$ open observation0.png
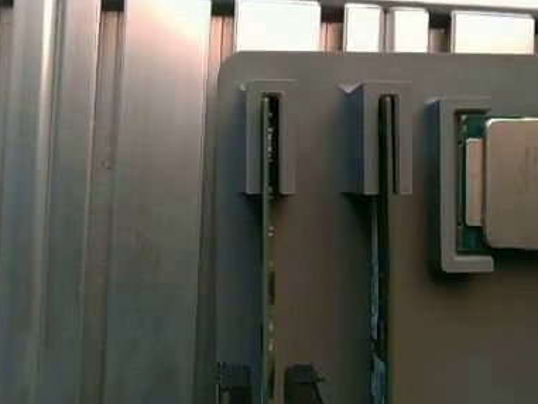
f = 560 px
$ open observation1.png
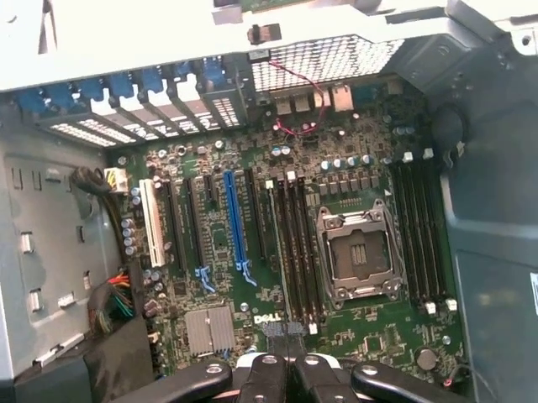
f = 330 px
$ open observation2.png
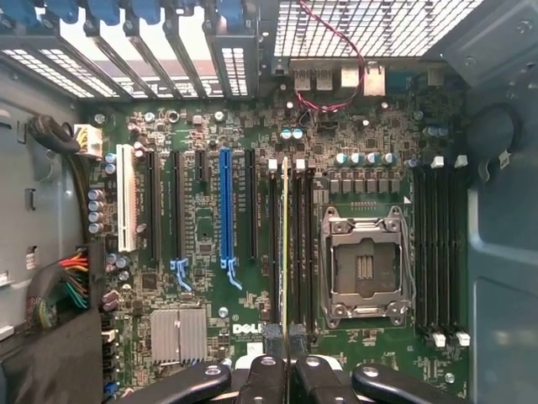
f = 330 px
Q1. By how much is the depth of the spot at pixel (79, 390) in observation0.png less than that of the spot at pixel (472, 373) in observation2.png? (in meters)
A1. 0.085 metres

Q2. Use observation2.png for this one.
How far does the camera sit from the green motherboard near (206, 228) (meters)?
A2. 0.280 metres

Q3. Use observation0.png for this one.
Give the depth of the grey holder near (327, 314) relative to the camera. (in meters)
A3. 0.195 metres

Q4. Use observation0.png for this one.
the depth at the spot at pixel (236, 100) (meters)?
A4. 0.193 metres

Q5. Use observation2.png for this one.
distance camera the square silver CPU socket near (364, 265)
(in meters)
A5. 0.282 metres

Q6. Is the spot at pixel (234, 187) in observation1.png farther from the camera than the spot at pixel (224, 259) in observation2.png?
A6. yep

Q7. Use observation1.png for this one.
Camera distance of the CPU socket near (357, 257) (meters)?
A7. 0.330 metres

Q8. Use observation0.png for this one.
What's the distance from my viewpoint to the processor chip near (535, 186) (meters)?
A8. 0.185 metres

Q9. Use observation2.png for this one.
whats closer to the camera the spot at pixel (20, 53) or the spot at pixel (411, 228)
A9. the spot at pixel (20, 53)

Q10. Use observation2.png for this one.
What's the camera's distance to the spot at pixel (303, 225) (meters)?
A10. 0.280 metres

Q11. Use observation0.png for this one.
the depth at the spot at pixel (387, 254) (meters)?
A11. 0.172 metres

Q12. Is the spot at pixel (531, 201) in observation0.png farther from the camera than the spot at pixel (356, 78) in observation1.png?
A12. nope

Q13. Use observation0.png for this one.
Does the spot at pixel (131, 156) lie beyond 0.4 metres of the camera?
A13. nope

